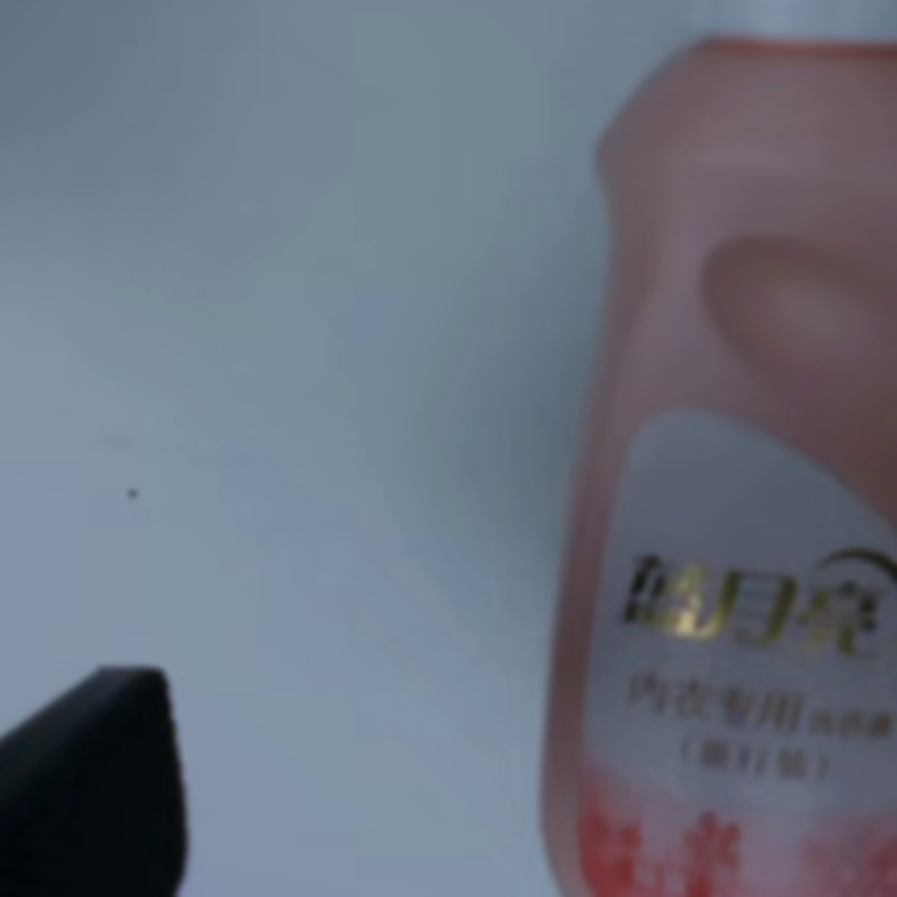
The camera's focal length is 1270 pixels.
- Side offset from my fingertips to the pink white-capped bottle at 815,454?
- It comes to 1.5 cm right.
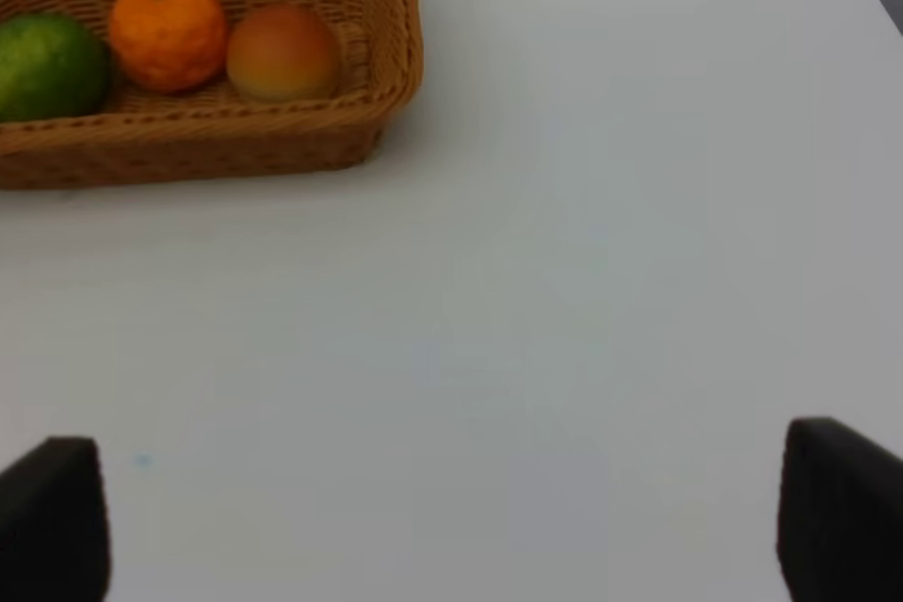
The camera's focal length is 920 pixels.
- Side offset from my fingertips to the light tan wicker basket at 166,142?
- It comes to 13.3 cm left.
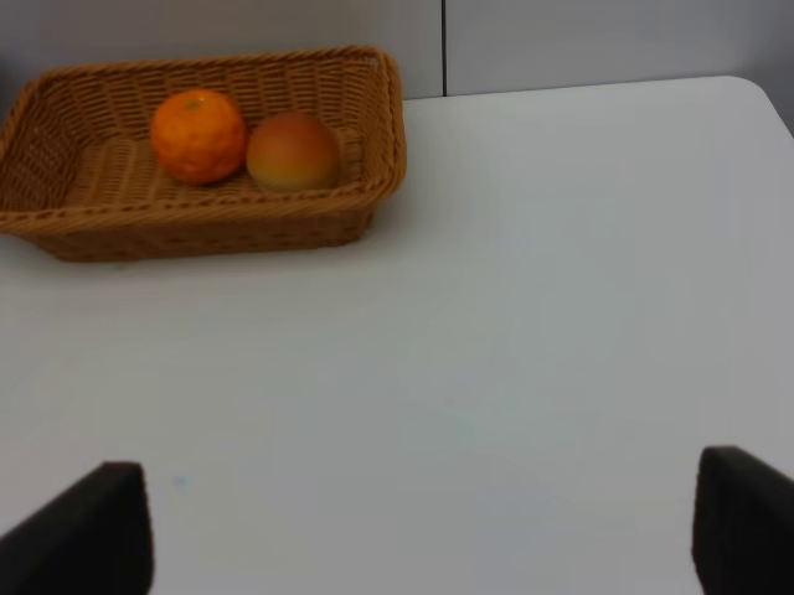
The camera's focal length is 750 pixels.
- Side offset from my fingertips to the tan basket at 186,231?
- It comes to 14.6 cm left.
